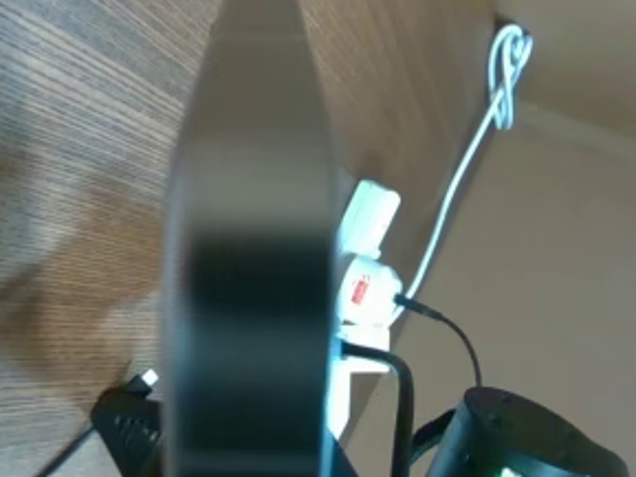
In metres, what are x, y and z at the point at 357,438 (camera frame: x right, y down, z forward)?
(0.049, 0.261, 0.959)

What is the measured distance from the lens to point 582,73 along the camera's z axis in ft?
2.505

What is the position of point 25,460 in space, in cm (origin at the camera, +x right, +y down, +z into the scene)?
(-13.4, 10.2, 32.1)

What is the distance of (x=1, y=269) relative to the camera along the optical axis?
255 mm

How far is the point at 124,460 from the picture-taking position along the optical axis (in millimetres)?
339

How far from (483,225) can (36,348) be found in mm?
727

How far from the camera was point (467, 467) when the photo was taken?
27.6cm

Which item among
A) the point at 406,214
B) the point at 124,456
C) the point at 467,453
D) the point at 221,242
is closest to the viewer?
the point at 221,242

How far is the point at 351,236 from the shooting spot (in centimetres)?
55.6

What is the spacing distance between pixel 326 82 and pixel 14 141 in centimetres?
23.3

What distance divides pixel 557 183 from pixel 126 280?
2.314 feet

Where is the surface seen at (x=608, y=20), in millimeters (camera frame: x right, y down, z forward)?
(248, -188, 624)

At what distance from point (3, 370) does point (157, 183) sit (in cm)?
10.3

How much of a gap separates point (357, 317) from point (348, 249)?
54mm

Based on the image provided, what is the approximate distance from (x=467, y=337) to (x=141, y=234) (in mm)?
673

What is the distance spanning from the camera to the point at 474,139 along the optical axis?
0.828 meters

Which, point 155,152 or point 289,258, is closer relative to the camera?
point 289,258

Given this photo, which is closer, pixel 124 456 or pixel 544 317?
pixel 124 456

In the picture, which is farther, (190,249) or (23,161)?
(23,161)

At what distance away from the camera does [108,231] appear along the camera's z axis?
1.000 feet

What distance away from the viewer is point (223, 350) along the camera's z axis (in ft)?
0.180

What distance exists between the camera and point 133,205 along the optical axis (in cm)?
31.1

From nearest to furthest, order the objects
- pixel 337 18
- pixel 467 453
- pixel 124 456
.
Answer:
pixel 467 453 → pixel 124 456 → pixel 337 18
